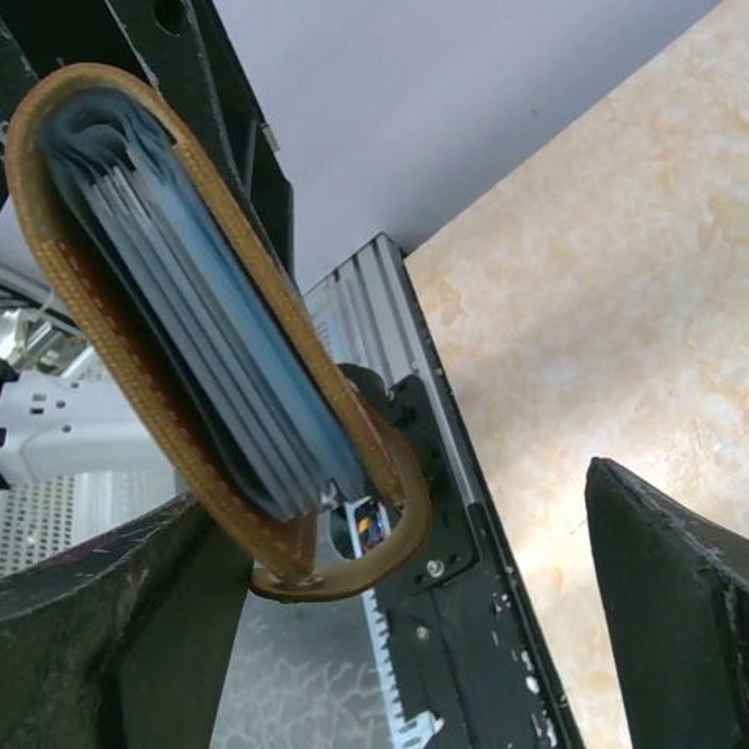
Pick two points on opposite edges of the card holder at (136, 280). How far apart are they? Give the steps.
True size ≈ 2.6 cm
Edges: (122, 389), (289, 279)
Size in the image = √((289 - 122)² + (389 - 279)²) = 200 px
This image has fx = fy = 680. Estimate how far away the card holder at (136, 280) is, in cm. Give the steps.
Distance from the camera = focal length × true size / size in the image = 680 × 2.6 / 200 = 8.8 cm
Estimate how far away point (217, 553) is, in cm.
11.4
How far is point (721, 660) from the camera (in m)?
0.078
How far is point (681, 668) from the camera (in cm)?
9.0
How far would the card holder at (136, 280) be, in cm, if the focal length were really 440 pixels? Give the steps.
Distance from the camera = focal length × true size / size in the image = 440 × 2.6 / 200 = 5.7 cm
